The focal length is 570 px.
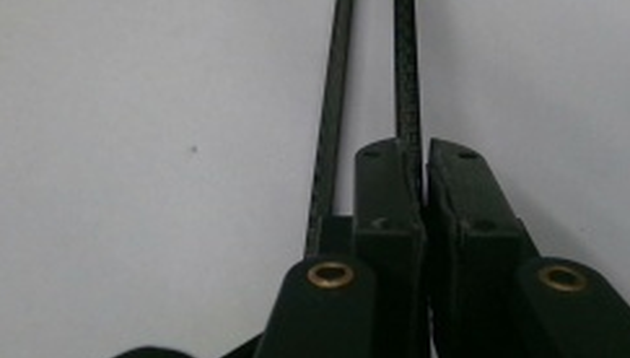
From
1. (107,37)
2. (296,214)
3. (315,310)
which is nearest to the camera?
(315,310)

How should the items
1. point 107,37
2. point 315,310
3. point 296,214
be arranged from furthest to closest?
1. point 107,37
2. point 296,214
3. point 315,310

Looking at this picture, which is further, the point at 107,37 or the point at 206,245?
the point at 107,37

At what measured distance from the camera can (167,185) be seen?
0.137 metres

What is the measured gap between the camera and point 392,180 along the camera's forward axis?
0.088 metres

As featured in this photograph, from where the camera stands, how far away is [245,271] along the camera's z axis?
128 millimetres

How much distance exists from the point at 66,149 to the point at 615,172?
136 millimetres

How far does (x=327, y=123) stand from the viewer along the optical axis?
5.42 inches

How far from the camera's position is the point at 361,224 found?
0.077 m

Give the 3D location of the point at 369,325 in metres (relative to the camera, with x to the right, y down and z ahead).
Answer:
(0.006, 0.016, 0.062)

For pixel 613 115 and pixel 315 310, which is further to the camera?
pixel 613 115

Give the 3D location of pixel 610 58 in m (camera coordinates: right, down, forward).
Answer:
(0.079, -0.032, 0.143)

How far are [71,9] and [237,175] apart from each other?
0.229ft

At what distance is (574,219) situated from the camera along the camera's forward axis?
132 mm

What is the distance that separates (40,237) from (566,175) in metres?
0.126

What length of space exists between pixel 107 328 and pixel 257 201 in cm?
4.2

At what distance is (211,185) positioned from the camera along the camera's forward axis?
0.445 feet

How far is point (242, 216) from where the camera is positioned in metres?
0.132

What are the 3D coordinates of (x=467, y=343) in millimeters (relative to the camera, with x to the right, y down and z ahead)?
(20, 22, 75)

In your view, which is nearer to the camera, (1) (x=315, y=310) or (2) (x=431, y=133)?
(1) (x=315, y=310)

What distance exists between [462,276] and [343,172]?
0.066m

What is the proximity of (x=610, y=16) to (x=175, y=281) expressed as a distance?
131mm

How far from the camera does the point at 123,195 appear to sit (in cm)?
13.8
